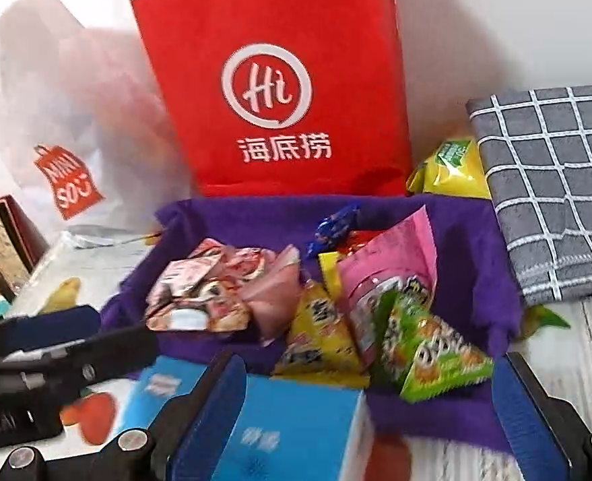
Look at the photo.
Query: what depth is the tissue pack located at 287,458 at
Roughly is fine. Reply in plain English.
Result: From the look of it, the tissue pack located at 287,458 is 202 mm from the camera.
Query: Depth of pixel 116,451 from the viewer? Roughly is fine. Reply in plain English.
Result: The scene depth at pixel 116,451 is 73 mm.
Query: Tell me the distance between the camera and pixel 231,63. Roughly is fine. Reply in plain English.
Result: Pixel 231,63 lies at roughly 344 mm from the camera.
Query: What's the depth of pixel 333,102 in this frame? Roughly is fine. Reply in plain English.
Result: From the viewpoint of this photo, pixel 333,102 is 347 mm away.
Query: camera to pixel 32,409 distance pls
Roughly is fine. Reply in plain English.
Result: From the look of it, pixel 32,409 is 103 mm from the camera.
Query: Is it the case that pixel 176,141 is closer to the camera than pixel 493,126? (yes/no)
Result: no
Query: Pixel 231,63 to the tissue pack located at 287,458, how far? Roughly is fine. Reply in plain English.
Result: The real-world distance between pixel 231,63 and the tissue pack located at 287,458 is approximately 312 mm.
